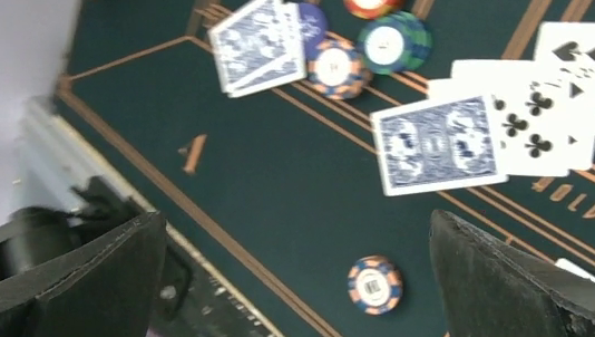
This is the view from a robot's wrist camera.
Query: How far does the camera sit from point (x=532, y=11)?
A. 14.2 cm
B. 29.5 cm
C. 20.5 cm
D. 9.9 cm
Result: B
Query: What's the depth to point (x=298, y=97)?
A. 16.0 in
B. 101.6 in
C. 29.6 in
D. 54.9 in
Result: A
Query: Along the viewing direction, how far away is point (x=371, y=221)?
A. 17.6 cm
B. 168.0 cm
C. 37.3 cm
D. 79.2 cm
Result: C
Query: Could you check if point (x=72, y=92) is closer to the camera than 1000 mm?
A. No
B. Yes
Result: B
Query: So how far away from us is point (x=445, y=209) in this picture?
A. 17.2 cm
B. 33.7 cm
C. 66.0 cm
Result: B
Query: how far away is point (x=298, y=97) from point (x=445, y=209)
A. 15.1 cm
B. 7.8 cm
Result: A
